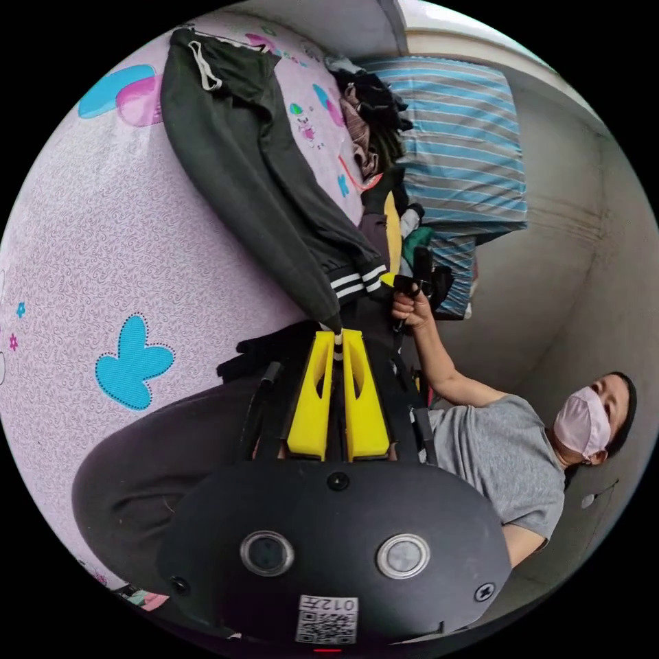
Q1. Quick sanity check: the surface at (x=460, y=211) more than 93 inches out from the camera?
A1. no

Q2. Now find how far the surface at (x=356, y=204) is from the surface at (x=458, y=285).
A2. 1406 millimeters

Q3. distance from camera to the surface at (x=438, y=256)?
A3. 1419 millimeters

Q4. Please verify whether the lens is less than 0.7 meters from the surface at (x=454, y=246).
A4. no

